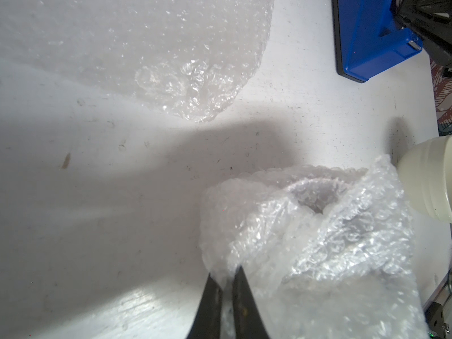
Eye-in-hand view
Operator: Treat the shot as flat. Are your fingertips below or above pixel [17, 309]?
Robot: Above.
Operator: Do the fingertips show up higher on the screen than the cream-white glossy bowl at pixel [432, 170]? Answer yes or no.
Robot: No.
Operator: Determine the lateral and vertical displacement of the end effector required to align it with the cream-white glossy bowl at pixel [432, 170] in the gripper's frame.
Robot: Right: 27.0 centimeters, down: 2.7 centimeters.
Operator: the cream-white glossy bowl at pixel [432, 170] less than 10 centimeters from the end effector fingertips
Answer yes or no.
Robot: No.
